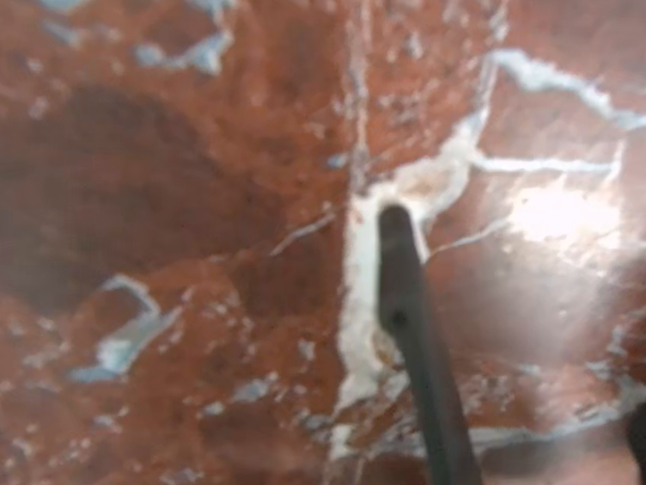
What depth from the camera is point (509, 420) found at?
0.296ft

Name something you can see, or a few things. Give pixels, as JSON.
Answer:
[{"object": "black watch", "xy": [437, 395]}]

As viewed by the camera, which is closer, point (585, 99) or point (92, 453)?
point (585, 99)

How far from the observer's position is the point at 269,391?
8.7 cm

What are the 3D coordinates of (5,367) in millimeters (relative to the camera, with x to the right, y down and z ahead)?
(-35, 14, 84)

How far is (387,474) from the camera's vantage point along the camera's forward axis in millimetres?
96

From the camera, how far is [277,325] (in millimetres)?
80

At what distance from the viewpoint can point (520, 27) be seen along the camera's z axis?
0.195 feet

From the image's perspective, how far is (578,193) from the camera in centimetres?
6.9

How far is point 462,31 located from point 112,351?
0.183ft

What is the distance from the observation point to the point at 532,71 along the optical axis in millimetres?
62

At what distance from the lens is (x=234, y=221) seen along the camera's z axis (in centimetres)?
7.3

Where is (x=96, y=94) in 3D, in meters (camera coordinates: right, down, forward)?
(-0.021, -0.014, 0.066)

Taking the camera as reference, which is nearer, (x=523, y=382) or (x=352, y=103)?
(x=352, y=103)

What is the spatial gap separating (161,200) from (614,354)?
0.07m

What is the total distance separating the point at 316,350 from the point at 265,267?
0.046ft

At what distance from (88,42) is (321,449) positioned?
0.06 metres
